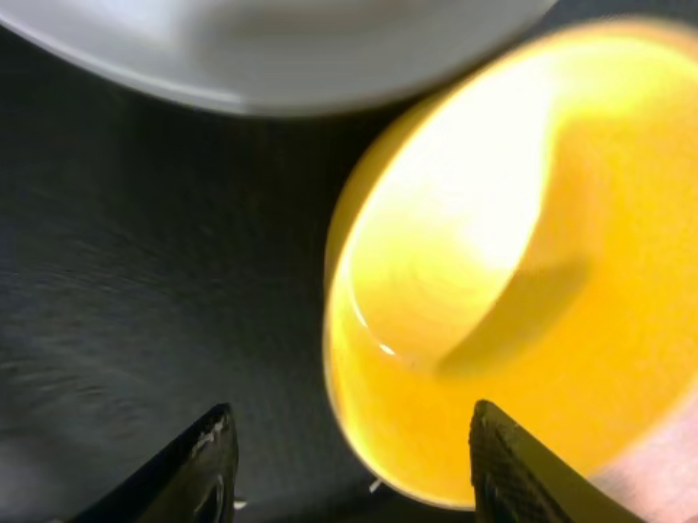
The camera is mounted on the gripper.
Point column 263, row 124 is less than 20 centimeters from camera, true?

yes

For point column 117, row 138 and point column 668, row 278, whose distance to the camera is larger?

point column 668, row 278

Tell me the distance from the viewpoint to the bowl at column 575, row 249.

approx. 15.2 centimeters

